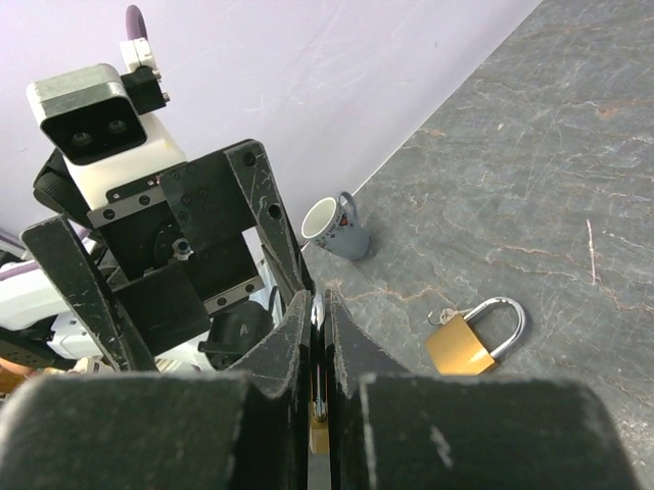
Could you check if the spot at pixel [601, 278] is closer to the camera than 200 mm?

No

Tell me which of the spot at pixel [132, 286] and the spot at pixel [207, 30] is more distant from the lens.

The spot at pixel [207, 30]

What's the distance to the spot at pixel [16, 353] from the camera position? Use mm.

462 mm

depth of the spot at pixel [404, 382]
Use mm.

34 mm

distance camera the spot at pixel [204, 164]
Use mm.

224 mm

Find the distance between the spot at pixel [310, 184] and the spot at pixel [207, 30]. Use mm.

304 mm

